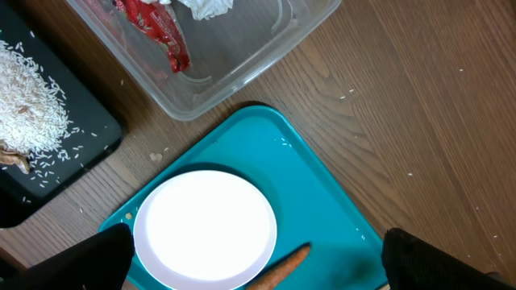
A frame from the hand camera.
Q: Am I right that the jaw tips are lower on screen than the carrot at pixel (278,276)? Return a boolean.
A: False.
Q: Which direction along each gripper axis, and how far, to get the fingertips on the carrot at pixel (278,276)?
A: Shift 2.9 centimeters right, 26.5 centimeters down and 18.6 centimeters forward.
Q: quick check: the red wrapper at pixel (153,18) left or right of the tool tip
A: From what I can see, left.
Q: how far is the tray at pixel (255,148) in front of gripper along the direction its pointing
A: 23.9 centimeters along the approach axis.
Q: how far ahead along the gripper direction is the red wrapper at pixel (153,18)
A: Approximately 22.0 centimeters.
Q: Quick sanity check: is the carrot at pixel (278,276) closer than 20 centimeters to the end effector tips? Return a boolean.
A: false
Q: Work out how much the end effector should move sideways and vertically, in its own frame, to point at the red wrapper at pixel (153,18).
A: It's 10.6 centimeters left and 7.2 centimeters up.
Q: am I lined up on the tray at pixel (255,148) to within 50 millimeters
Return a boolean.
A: false
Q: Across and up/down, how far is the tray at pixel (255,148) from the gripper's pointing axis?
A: The in-plane displacement from the gripper axis to the tray at pixel (255,148) amounts to 0.5 centimeters left and 8.3 centimeters down.
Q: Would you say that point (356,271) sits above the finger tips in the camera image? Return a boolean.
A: False.
